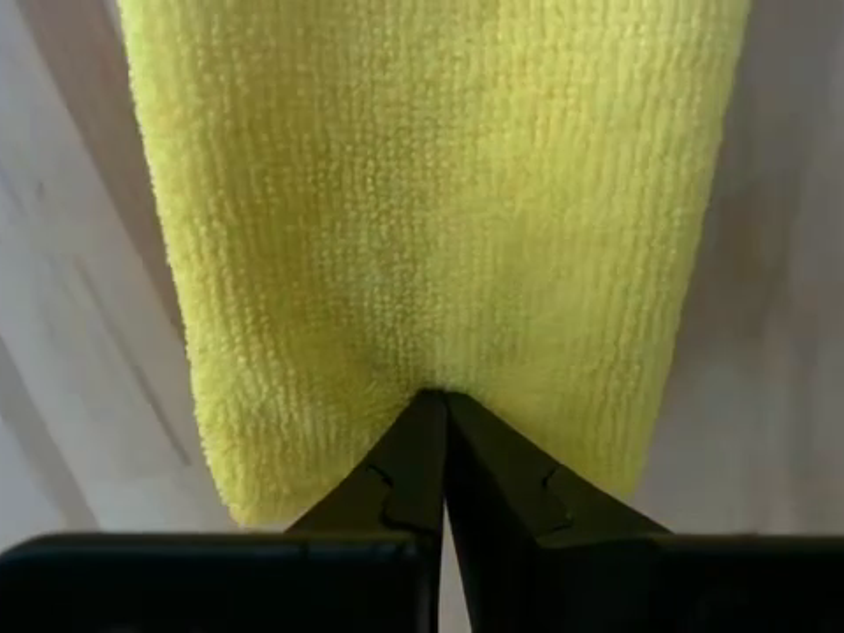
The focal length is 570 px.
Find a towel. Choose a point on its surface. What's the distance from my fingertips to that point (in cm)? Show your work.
Where the fingertips would meet: pixel (452, 420), depth ≈ 11.0 cm
Towel: pixel (433, 159), depth ≈ 8.5 cm
Ahead = object depth − fingertip depth = 8.5 − 11.0 = -2.5 cm
Right of the fingertips ≈ -0.5 cm
Down from the fingertips ≈ -4.3 cm
Total distance = √(ahead² + right² + down²) = √((-2.5)² + (-0.5)² + (-4.3)²) = 5.0 cm
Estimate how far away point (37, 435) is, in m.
0.110
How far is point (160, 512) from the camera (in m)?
0.117
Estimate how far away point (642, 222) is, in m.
0.083
